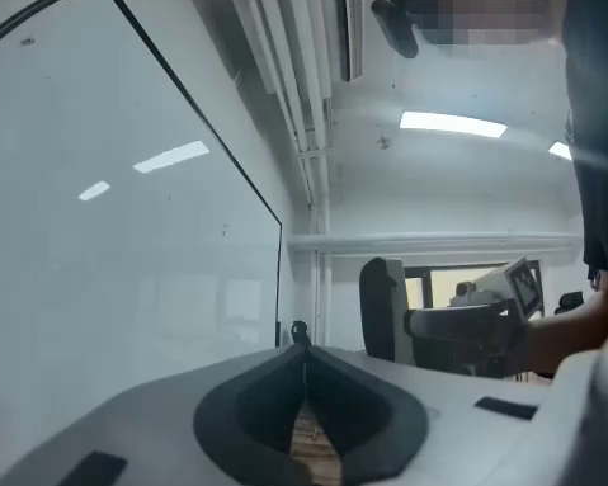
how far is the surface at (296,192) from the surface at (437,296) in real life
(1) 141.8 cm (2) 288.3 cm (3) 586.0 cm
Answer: (2) 288.3 cm
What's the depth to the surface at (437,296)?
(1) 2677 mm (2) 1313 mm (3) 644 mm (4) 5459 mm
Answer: (1) 2677 mm
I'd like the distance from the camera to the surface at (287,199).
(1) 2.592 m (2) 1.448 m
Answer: (1) 2.592 m
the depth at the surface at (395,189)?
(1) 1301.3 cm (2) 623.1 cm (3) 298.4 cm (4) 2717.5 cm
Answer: (3) 298.4 cm
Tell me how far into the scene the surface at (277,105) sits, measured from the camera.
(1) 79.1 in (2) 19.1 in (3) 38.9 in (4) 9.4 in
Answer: (1) 79.1 in
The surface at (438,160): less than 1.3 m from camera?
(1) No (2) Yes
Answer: (1) No
